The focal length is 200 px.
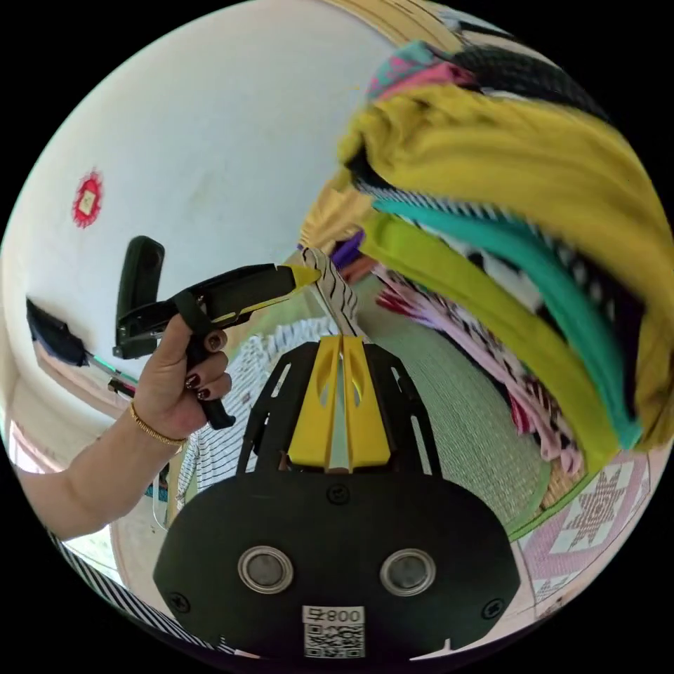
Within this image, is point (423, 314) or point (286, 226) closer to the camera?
point (423, 314)

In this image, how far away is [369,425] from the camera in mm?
69

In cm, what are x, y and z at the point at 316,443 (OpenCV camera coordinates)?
(-0.8, 3.5, 6.3)

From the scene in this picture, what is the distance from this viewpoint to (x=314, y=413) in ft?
0.238

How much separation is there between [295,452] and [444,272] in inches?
7.77

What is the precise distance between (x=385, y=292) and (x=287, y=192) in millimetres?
629

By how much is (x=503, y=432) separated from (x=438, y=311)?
0.196 meters

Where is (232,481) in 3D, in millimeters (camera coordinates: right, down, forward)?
(-32, 41, 45)

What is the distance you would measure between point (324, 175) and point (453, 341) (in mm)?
788

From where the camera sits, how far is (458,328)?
253 mm

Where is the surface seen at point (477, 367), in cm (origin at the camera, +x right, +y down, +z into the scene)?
(19.9, 3.6, 24.3)

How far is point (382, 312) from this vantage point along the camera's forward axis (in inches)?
15.91

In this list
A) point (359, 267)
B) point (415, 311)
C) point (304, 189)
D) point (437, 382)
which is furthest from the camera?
point (304, 189)

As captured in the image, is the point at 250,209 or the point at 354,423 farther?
the point at 250,209

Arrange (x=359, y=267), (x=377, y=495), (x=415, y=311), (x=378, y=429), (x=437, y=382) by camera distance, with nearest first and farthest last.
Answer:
(x=377, y=495), (x=378, y=429), (x=437, y=382), (x=415, y=311), (x=359, y=267)

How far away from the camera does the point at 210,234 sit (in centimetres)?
67.1

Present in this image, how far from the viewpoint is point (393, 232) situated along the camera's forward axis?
227 millimetres

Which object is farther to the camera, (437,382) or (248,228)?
(248,228)

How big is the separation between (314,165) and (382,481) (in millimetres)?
920

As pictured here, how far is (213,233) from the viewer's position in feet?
2.210

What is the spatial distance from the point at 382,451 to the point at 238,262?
97.5cm

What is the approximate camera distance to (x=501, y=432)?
0.580 feet

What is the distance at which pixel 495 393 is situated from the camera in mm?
210
